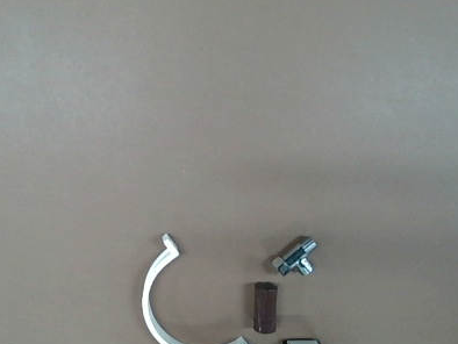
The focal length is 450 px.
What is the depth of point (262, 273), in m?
0.591
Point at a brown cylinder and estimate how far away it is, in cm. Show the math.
Position in the image: (264, 289)
Endpoints: (264, 333), (266, 283)
Size in pixels = sqrt((266 - 264)**2 + (333 - 283)**2) = 50 px
Physical size ~ 6.5 cm
Distance = focal length * physical size / size in pixels = 450 * 6.5 / 50 = 58.5 cm
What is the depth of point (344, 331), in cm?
60.8
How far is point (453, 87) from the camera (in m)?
0.548
